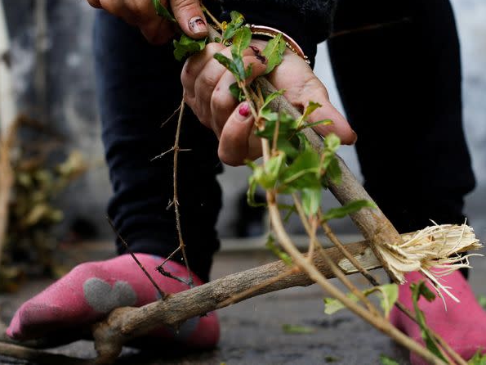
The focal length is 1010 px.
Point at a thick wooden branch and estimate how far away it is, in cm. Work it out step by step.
Position in the image: (348, 180)
Edges: (213, 28), (392, 276)
Size in the image = √((392 − 213)² + (276 − 28)²) = 306 px
Actual size ≈ 25.8 cm
Depth = focal length × actual size / size in the image = 1010 × 25.8 / 306 = 85.2 cm
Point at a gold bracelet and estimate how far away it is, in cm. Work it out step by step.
Position in the image: (286, 37)
Edges: (251, 24), (309, 60)
Size in the image = √((309 − 251)² + (60 − 24)²) = 68 px
Actual size ≈ 6.5 cm
Depth = focal length × actual size / size in the image = 1010 × 6.5 / 68 = 96.5 cm
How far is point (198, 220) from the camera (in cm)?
118.5
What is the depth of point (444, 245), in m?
0.84
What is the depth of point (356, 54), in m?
1.23
